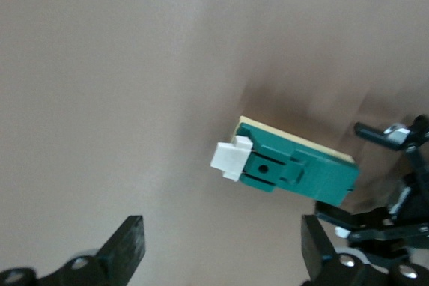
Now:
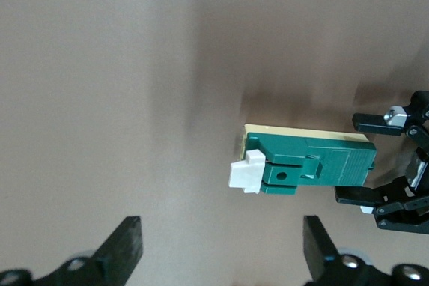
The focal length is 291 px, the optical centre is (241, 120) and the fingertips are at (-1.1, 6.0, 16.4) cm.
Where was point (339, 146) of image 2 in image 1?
[325, 157]
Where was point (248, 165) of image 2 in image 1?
[234, 148]
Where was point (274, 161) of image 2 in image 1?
[259, 151]
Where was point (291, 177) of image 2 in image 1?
[272, 173]
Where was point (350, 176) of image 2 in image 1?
[329, 192]
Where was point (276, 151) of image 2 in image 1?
[264, 142]
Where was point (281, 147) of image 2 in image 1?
[270, 141]
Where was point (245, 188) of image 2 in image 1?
[225, 172]
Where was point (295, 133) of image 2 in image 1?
[285, 136]
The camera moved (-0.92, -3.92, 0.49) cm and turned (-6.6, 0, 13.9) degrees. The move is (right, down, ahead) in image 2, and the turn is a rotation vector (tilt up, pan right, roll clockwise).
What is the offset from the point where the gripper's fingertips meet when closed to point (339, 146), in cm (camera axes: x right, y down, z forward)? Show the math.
Match in image 1: (325, 157)
Lens distortion: small
Corrected for the turn = (325, 157) rotated by (6.6, 0, -13.9) degrees = (327, 102)
Parallax in y = 102 - 146 = -44 px
Pixels from centre = 102 - 120 = -18 px
Depth = (focal length * move down - pixels from centre * move ahead) / parallax = (291 * (-3.92) - (-18) * 0.49) / (-44) = (-1140.72 - (-8.82)) / (-44) = -1131.9 / (-44) = 25.7 cm
Right of the camera = (x - centre x) * depth / focal length = (339 - 241) * 25.7 / 291 = 8.7 cm
Down from the camera = (y - centre y) * depth / focal length = (146 - 120) * 25.7 / 291 = 2.3 cm
Offset = (right, down, depth) - fingertips = (8.7, 2.3, 25.7) - (-1.1, 6.0, 16.4) = (9.8, -3.7, 9.3) cm
If I closed now, would that point be between the fingertips? no
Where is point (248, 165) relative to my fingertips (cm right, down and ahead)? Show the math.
Match in image 1: (234, 148)
Lens distortion: small
Corrected for the turn = (234, 148) rotated by (6.6, 0, -13.9) degrees = (237, 116)
Parallax in y = 116 - 165 = -49 px
Pixels from centre = 116 - 120 = -4 px
Depth = (focal length * move down - pixels from centre * move ahead) / parallax = (291 * (-3.92) - (-4) * 0.49) / (-49) = (-1140.72 - (-1.96)) / (-49) = -1138.76 / (-49) = 23.2 cm
Right of the camera = (x - centre x) * depth / focal length = (248 - 241) * 23.2 / 291 = 0.6 cm
Down from the camera = (y - centre y) * depth / focal length = (165 - 120) * 23.2 / 291 = 3.6 cm
Offset = (right, down, depth) - fingertips = (0.6, 3.6, 23.2) - (-1.1, 6.0, 16.4) = (1.7, -2.4, 6.8) cm
If I closed now, would that point be between the fingertips? no
